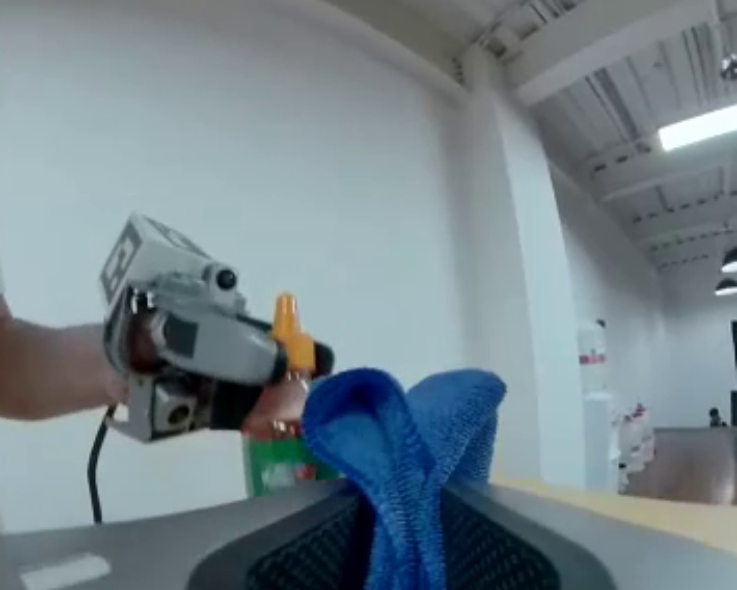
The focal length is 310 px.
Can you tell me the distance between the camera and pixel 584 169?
267.9 centimetres

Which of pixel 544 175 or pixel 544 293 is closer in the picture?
pixel 544 293

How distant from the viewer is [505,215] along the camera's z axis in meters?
1.330

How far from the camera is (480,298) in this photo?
1.377m

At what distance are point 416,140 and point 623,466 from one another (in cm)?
262.8

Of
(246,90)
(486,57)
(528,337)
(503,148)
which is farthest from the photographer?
(486,57)

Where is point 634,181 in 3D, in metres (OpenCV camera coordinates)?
(2.592, -1.208, 2.413)

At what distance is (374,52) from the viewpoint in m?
1.366

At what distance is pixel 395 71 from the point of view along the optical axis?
1441 mm

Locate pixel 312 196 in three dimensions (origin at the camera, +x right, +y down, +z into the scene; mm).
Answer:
(-193, -336, 1057)

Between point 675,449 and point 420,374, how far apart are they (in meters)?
3.445

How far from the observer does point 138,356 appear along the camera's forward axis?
7.25 inches

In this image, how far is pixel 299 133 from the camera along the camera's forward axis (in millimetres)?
1078

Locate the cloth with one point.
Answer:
(389, 568)

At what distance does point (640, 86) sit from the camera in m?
1.556

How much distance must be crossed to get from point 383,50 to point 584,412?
2.252 meters

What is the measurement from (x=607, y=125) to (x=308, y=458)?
3140mm

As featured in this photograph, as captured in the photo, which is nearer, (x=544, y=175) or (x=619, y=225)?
(x=544, y=175)
